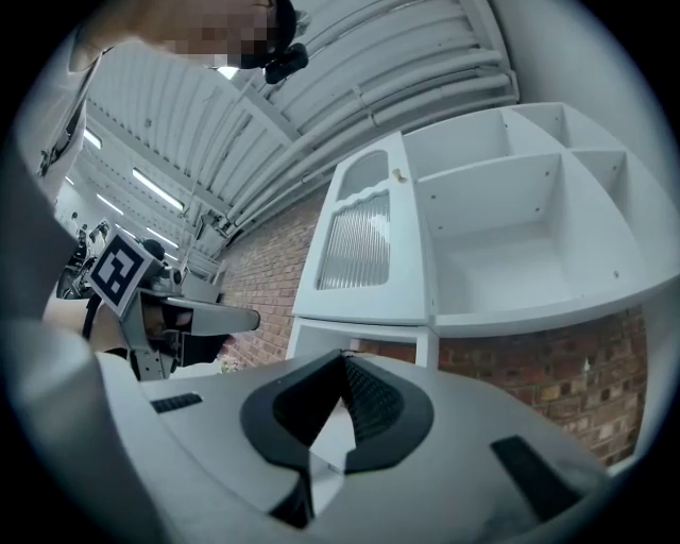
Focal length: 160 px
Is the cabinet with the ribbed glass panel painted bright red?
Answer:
No, the cabinet is white.
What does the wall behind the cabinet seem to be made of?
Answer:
It seems to be made of brick.
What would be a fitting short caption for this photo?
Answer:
Gripper's fisheye view of a white cabinet
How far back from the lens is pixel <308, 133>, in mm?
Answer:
Roughly 994 millimetres.
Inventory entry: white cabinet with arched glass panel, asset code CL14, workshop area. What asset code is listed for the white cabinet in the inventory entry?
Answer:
The asset code listed for the white cabinet is CL14.
